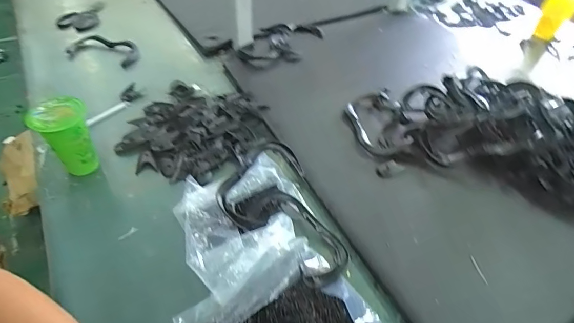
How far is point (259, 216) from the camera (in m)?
0.588
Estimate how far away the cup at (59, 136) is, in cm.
64.8
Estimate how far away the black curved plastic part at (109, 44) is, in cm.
95.7
